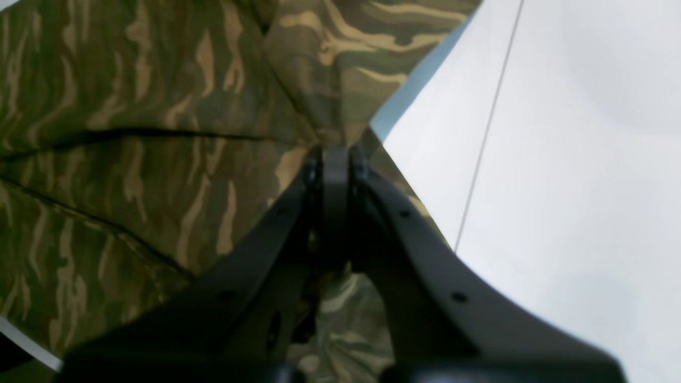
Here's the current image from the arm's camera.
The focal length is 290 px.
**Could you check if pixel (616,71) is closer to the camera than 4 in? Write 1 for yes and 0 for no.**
0

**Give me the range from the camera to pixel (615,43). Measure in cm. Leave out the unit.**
18.5

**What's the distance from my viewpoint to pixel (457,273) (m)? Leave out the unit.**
0.063

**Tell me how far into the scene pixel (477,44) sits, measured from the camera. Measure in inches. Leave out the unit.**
7.6

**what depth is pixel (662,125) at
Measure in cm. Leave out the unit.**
18.7

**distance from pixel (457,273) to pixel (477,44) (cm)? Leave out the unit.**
18.7

